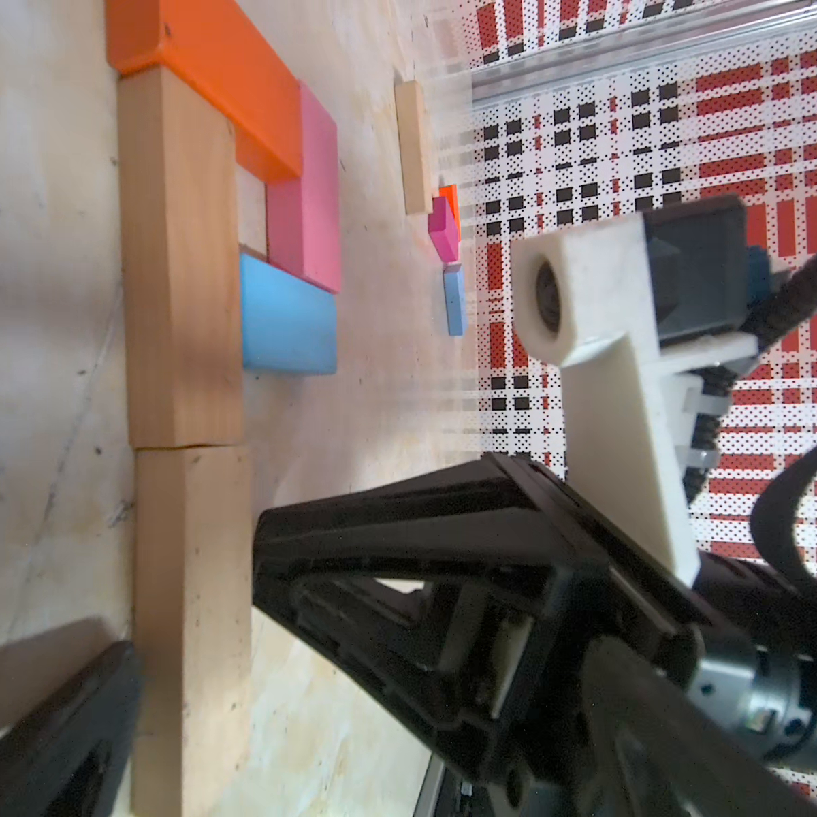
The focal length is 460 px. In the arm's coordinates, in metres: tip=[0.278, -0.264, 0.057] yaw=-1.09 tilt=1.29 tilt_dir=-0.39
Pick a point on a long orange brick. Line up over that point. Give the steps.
Long orange brick: pixel (201, 38)
Where the gripper would land: (223, 645)
Gap right in the image ≈ -0.029 m
Gap up in the image ≈ 0.127 m
Image right, in the arm's axes = (cos(yaw), sin(yaw)) = (cos(-1.09), sin(-1.09)) = (0.462, -0.887)
Image up, in the arm's axes = (-sin(yaw), cos(yaw)) = (0.887, 0.462)
Move = gap right · image right + gap up · image up = -0.029 · (0.462, -0.887) + 0.127 · (0.887, 0.462) = (0.099, 0.084) m
Goal = tip + move = (0.278, -0.264) + (0.099, 0.084) = (0.377, -0.180) m
Distance to move = √(0.099² + 0.084²) = 0.130 m
Lined up before moving (within 0.02 m)? 0.130 ≥ 0.02, so no
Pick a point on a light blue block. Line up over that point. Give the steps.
Light blue block: pixel (287, 310)
Where the gripper would land: (223, 645)
Gap right in the image ≈ 0.018 m
Gap up in the image ≈ 0.083 m
Image right, in the arm's axes = (cos(yaw), sin(yaw)) = (cos(-1.09), sin(-1.09)) = (0.462, -0.887)
Image up, in the arm's axes = (-sin(yaw), cos(yaw)) = (0.887, 0.462)
Move = gap right · image right + gap up · image up = 0.018 · (0.462, -0.887) + 0.083 · (0.887, 0.462) = (0.082, 0.022) m
Goal = tip + move = (0.278, -0.264) + (0.082, 0.022) = (0.360, -0.242) m
Distance to move = √(0.082² + 0.022²) = 0.085 m
Lined up before moving (within 0.02 m)? 0.085 ≥ 0.02, so no
